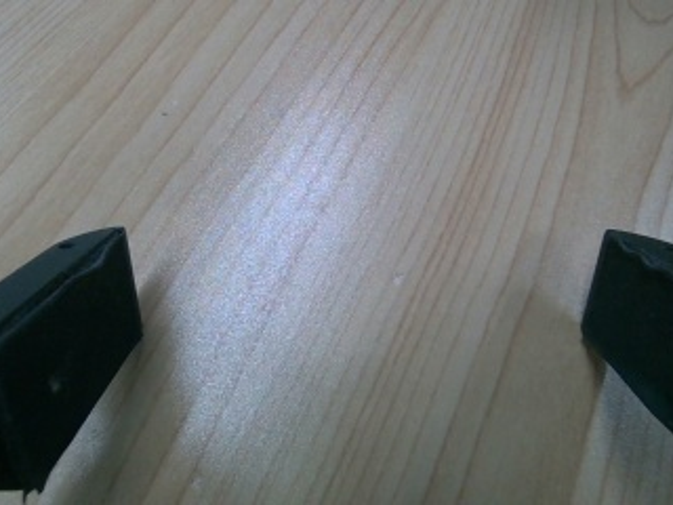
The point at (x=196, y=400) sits 91 millimetres from the camera.
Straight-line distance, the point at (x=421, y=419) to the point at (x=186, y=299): 55 millimetres.
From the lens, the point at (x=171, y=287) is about 100 millimetres away.
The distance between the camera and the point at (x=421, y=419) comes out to 90 millimetres.
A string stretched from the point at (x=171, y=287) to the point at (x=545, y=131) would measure 100 millimetres.
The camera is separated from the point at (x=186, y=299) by 99 millimetres.
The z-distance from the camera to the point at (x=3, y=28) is 127 millimetres.
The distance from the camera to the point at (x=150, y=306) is 98 millimetres.
